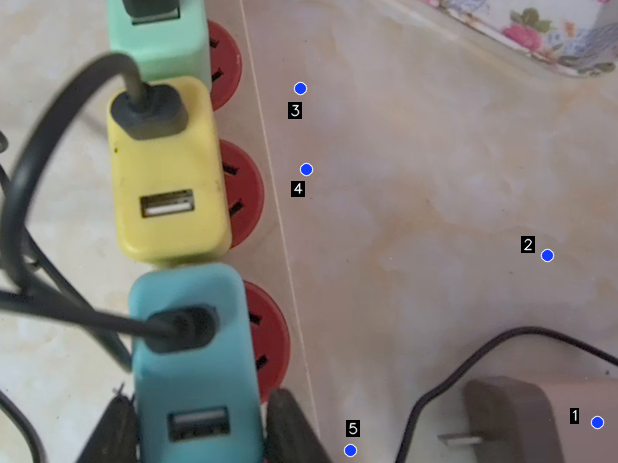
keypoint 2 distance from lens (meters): 0.21
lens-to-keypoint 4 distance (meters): 0.19
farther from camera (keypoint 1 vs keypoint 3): keypoint 3
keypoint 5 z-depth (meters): 0.18
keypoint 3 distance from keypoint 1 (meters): 0.14
